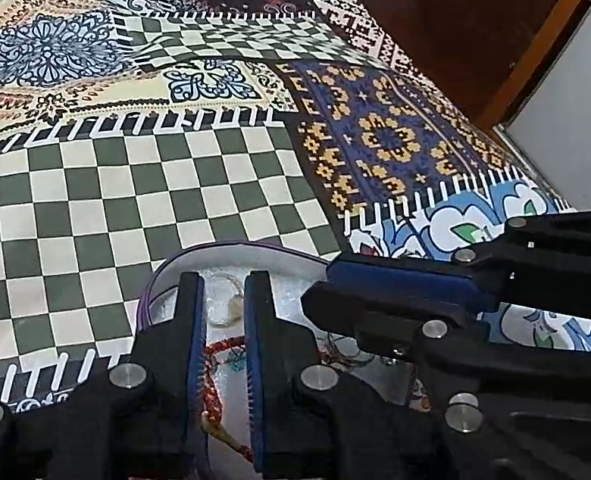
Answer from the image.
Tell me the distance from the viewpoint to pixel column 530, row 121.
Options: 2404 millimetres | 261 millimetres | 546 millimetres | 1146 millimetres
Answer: 1146 millimetres
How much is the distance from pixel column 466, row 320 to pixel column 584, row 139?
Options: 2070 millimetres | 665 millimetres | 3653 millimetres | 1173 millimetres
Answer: 1173 millimetres
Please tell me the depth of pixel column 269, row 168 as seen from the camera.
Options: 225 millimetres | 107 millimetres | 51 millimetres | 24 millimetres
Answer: 225 millimetres
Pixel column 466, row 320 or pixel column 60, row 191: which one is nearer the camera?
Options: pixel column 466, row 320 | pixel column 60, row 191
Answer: pixel column 466, row 320
